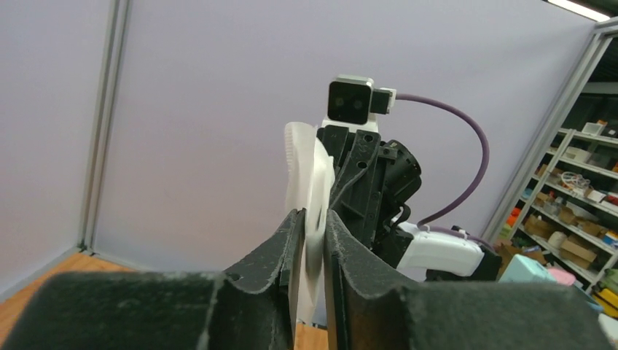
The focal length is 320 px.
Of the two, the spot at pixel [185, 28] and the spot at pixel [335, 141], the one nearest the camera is the spot at pixel [335, 141].
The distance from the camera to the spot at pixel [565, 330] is 3.0 cm.
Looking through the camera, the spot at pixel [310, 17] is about 71.6 cm away.
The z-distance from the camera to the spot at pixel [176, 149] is 81.1 cm.
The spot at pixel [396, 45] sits 72.6 cm from the camera.
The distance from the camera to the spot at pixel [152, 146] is 81.1 cm.
